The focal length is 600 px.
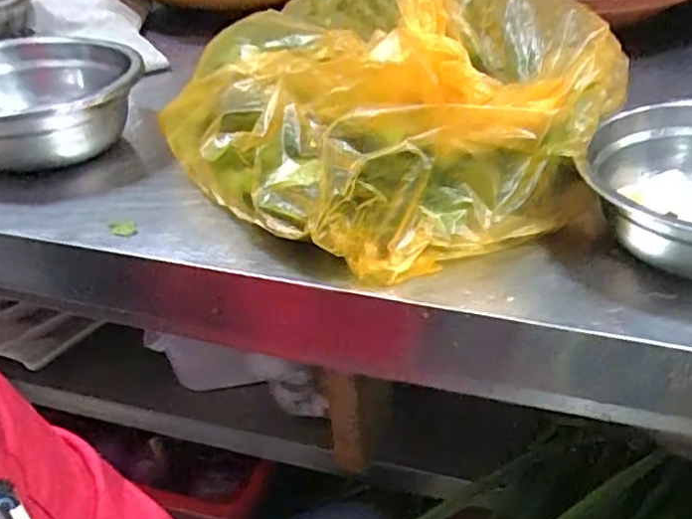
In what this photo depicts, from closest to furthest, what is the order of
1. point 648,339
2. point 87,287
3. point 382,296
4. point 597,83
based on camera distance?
point 648,339 < point 382,296 < point 597,83 < point 87,287

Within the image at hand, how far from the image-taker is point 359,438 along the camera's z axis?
612 mm

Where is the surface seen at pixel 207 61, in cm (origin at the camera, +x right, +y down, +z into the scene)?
(-10.7, -15.4, 50.3)

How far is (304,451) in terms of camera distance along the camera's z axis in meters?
0.64

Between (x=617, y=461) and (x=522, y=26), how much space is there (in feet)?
1.25

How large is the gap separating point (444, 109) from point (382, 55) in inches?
2.65

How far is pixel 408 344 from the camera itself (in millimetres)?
366

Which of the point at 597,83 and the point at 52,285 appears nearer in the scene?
the point at 597,83

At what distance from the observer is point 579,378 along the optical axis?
1.096 feet

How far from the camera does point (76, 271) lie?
433 millimetres

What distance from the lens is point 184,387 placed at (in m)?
0.71

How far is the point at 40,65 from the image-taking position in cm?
54.9

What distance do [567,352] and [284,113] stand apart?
0.715 ft

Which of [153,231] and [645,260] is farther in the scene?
[153,231]

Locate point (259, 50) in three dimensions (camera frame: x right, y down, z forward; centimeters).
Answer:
(-6.1, -14.9, 45.7)

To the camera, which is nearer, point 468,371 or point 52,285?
point 468,371

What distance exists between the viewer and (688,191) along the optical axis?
1.343 ft

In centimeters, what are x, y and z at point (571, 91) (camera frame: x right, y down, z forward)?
(14.1, -10.4, 37.6)

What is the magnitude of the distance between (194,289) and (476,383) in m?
0.19

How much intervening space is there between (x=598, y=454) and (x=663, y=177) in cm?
27.0

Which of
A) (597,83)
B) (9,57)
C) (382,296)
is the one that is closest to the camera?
(382,296)

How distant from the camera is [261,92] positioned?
15.64 inches
